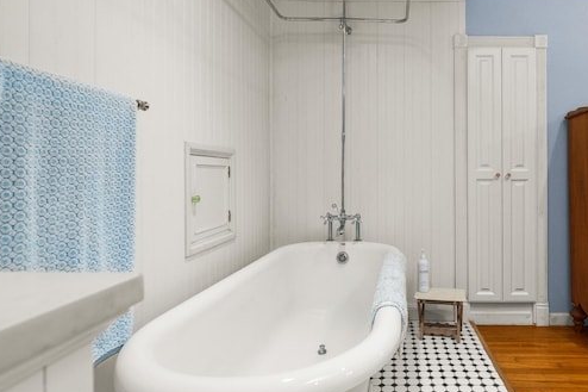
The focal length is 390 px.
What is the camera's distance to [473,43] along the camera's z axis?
2419 millimetres

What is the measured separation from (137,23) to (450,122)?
6.40ft

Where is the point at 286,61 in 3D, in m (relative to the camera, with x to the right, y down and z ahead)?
(-0.05, -0.92, 2.63)

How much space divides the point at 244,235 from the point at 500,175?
5.47 ft

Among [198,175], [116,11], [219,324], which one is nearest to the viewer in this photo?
[116,11]

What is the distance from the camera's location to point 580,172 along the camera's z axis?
2.18 metres

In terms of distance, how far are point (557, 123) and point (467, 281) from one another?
119 centimetres

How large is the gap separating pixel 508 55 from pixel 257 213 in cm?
191

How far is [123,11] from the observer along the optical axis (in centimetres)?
121

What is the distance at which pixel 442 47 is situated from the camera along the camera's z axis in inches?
96.6

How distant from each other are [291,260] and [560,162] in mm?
1839

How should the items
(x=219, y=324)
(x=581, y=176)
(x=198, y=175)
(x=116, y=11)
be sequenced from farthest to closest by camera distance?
(x=581, y=176) > (x=198, y=175) > (x=219, y=324) > (x=116, y=11)

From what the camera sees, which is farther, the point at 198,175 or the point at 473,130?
the point at 473,130

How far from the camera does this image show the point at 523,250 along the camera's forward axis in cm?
240

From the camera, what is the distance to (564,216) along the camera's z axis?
2368mm

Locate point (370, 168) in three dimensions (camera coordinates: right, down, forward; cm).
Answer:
(52, -19, 256)

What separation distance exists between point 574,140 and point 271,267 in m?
2.00

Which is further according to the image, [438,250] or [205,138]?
[438,250]

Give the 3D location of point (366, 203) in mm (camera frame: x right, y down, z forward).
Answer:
(490, 47, 2572)

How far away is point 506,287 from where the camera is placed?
2.41 meters

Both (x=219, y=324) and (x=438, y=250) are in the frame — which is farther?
(x=438, y=250)

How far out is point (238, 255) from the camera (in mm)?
2114

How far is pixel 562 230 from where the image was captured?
7.78 ft
